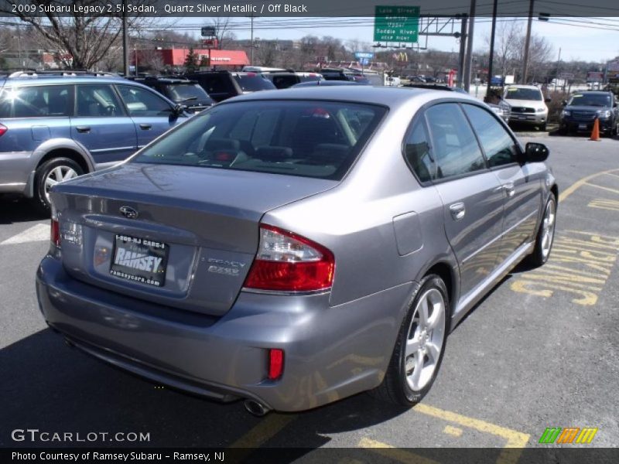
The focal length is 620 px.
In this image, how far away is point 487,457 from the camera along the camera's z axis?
9.75 ft

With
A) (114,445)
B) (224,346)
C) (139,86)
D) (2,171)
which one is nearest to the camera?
(224,346)

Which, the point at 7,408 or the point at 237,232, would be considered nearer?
the point at 237,232

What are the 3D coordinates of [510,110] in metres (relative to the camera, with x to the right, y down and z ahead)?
(7.96, -4.80, 24.48)

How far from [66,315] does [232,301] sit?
979 millimetres

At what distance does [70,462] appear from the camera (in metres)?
2.88

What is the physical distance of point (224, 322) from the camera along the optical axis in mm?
2555

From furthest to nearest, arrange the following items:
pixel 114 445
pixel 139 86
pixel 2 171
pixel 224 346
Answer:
pixel 139 86
pixel 2 171
pixel 114 445
pixel 224 346

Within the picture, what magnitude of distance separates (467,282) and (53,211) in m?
2.48

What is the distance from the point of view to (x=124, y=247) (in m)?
2.88

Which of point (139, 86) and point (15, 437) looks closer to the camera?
point (15, 437)

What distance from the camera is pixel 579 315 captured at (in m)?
4.83

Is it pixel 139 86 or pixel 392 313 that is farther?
pixel 139 86

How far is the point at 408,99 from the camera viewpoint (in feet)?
12.0

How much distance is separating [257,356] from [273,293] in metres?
0.26

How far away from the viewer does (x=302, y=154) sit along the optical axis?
11.0ft

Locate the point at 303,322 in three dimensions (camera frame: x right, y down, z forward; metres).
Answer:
(-0.02, 0.37, 2.51)

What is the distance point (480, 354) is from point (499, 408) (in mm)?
706

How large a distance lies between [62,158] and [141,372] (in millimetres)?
5411

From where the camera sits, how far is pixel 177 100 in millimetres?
12320

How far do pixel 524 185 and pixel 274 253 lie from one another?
3.01 m

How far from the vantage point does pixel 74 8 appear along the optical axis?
16.5 meters

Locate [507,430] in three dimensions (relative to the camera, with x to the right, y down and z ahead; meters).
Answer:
(1.03, 1.03, 3.20)
